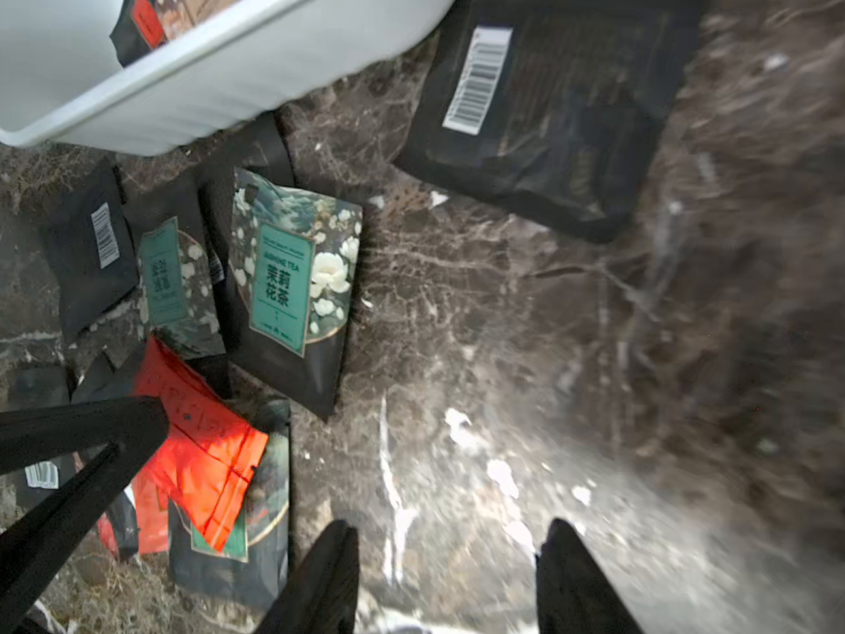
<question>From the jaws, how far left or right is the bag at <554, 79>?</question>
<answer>right: 37 mm</answer>
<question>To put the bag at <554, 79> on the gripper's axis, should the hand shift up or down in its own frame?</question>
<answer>up</answer>
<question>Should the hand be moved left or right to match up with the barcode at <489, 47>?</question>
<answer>right</answer>
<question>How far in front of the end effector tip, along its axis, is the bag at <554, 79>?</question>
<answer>101 mm</answer>
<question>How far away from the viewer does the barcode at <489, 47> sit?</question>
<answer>161 mm</answer>
